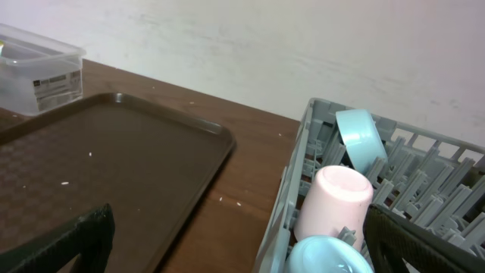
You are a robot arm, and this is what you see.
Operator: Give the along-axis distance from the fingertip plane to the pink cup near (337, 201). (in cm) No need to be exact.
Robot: Roughly 11 centimeters.
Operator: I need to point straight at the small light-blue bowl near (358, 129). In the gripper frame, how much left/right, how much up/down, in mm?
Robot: It's 178 millimeters to the right and 76 millimeters down in the gripper's frame.
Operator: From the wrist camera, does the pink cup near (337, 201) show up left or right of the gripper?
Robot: From what I can see, right.
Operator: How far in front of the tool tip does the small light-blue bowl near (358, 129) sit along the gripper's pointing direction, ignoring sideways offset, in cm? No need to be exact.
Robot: 27 centimeters in the pointing direction.
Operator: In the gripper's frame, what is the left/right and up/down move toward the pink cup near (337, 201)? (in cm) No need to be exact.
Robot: In the end effector's frame, pointing the fingers straight at the pink cup near (337, 201) calls for a shift of 9 centimeters to the right and 8 centimeters down.
